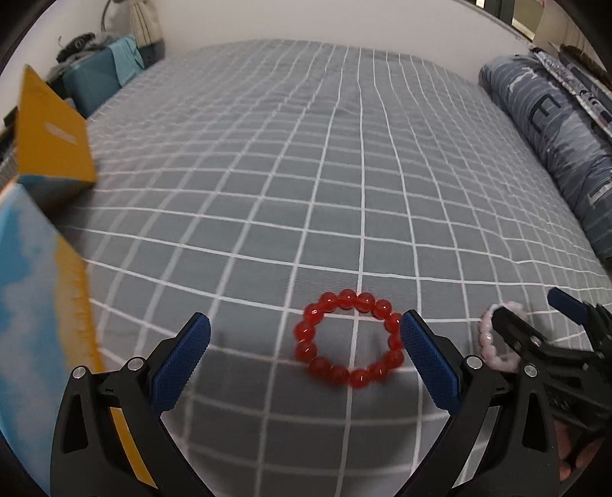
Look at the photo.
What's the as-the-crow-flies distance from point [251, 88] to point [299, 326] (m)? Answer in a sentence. The vector from point [251, 88] to point [299, 326] has a length of 0.533 m.
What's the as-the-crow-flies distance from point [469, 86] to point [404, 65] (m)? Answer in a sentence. The vector from point [469, 86] to point [404, 65] has a length of 0.289 m.
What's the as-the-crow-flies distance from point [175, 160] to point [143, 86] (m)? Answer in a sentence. The vector from point [175, 160] to point [143, 86] has a length of 0.616 m.
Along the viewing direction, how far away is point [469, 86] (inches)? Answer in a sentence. Point [469, 86] is at a depth of 22.4 in.
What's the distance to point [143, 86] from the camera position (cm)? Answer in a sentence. Point [143, 86] lies at roughly 50.5 cm from the camera.
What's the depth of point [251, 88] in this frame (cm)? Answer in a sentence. Point [251, 88] is at a depth of 44.2 cm.
